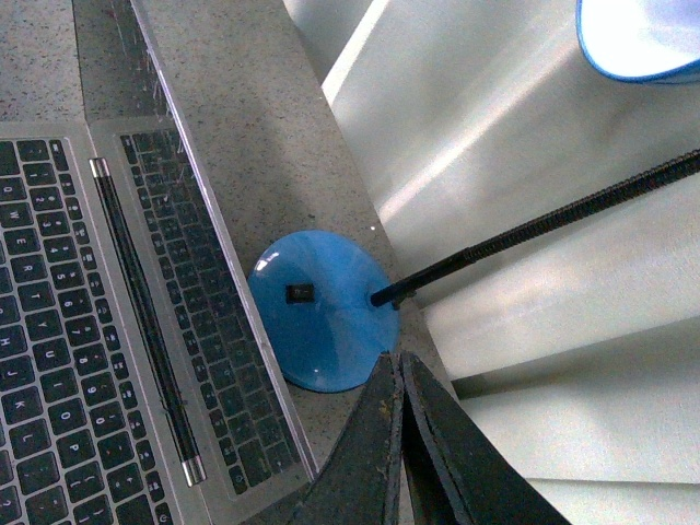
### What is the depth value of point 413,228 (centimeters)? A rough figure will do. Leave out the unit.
42

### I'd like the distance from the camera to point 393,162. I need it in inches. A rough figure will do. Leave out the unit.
19

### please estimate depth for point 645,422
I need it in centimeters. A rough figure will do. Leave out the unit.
27

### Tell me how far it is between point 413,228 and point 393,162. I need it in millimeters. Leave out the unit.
98

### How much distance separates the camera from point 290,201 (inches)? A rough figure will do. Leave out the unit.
16

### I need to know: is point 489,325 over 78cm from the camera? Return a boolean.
false

